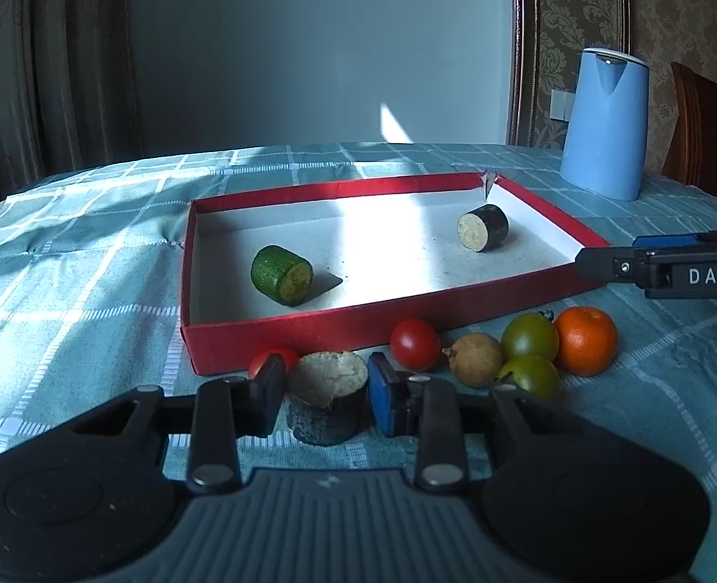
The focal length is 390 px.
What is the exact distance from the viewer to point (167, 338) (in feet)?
0.700

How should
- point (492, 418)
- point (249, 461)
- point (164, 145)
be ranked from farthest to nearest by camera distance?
1. point (164, 145)
2. point (249, 461)
3. point (492, 418)

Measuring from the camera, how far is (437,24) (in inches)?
36.70

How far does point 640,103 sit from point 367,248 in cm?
50.6

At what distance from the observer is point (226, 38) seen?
97.5 centimetres

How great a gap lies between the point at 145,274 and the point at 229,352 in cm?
13.5

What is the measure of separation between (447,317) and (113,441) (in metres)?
0.189

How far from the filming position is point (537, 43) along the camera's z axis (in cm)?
84.5

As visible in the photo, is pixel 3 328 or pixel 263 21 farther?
pixel 263 21

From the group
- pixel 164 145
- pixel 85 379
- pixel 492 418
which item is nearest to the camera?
pixel 492 418

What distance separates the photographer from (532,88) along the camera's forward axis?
3.011 feet

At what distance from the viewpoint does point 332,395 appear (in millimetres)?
142

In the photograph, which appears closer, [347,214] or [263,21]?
[347,214]

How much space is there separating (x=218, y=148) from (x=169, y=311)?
43.28 inches

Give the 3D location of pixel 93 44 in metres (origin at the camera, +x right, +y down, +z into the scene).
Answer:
(-0.786, -0.735, 0.797)

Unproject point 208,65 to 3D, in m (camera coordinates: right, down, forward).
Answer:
(-0.465, -0.709, 1.019)

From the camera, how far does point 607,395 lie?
18.1 centimetres

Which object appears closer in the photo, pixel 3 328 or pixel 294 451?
pixel 294 451

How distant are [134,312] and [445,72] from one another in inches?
43.22

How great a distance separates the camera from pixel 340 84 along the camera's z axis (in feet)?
3.455

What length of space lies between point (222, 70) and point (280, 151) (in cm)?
68.8

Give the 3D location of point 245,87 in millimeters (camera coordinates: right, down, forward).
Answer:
(-344, -630, 1061)

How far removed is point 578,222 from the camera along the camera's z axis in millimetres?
307
